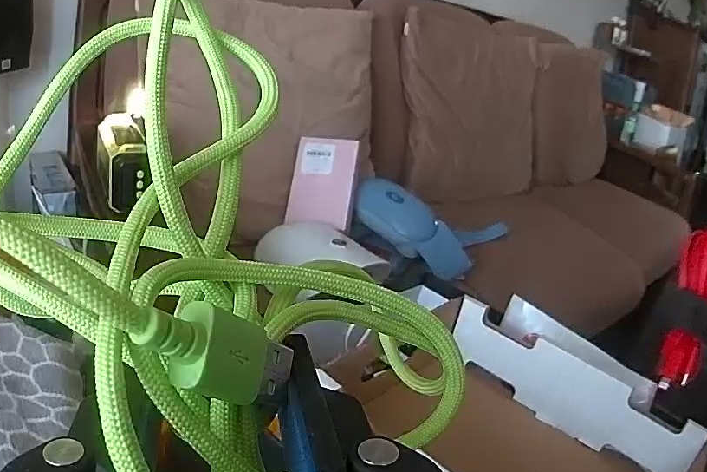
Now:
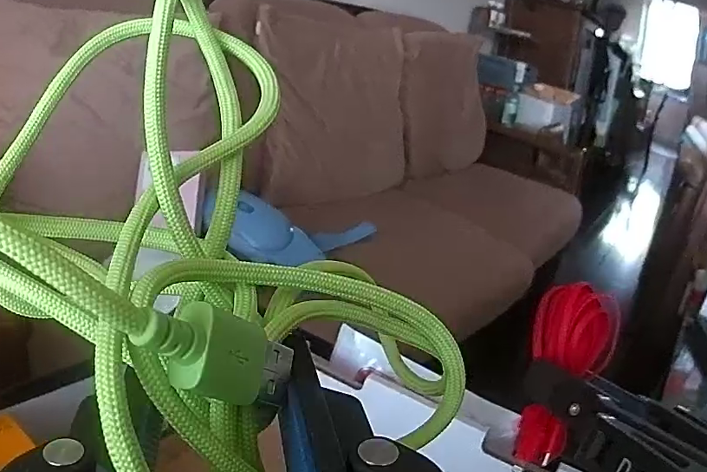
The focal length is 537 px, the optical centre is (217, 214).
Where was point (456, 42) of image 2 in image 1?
[582, 55]
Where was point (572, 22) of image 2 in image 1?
[690, 44]
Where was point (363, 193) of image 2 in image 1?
[493, 196]
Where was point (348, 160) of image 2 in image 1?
[482, 163]
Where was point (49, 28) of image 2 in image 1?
[216, 13]
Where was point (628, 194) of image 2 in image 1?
out of view
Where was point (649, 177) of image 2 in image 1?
out of view
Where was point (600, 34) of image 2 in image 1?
out of view
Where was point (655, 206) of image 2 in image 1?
out of view
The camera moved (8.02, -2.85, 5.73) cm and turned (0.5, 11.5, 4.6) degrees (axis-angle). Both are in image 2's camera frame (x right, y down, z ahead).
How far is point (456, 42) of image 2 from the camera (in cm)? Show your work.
In image 1: (582, 55)
Lens distortion: too large to triangulate
Depth ≈ 168.8 cm
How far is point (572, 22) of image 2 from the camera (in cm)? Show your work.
In image 1: (690, 44)
Lens distortion: too large to triangulate
Depth ≈ 229.4 cm
